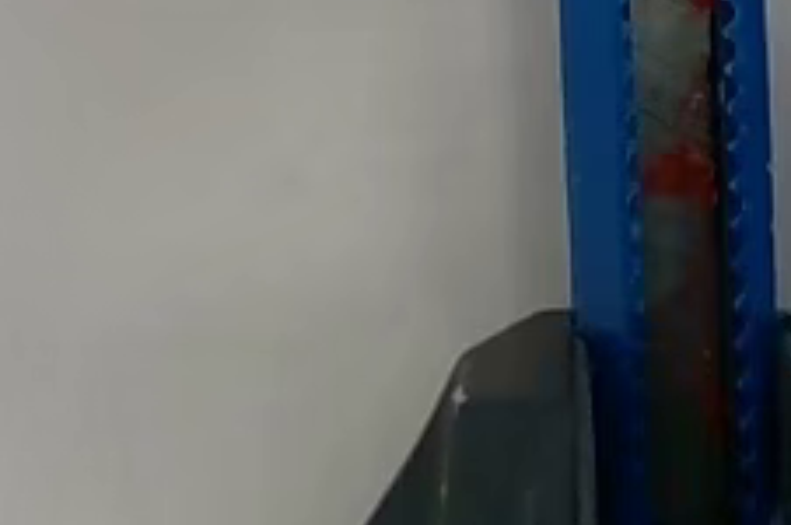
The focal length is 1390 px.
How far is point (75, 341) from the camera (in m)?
0.112
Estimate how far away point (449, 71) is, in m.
0.112
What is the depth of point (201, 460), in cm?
11.0
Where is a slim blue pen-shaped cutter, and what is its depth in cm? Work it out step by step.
Pixel: (670, 180)
Endpoints: (566, 108), (769, 101)
Span in pixels = √((769 − 566)² + (108 − 101)²) = 203 px
True span ≈ 1.5 cm
Distance = focal length × true span ÷ span in pixels = 1390 × 1.5 ÷ 203 = 10.3 cm
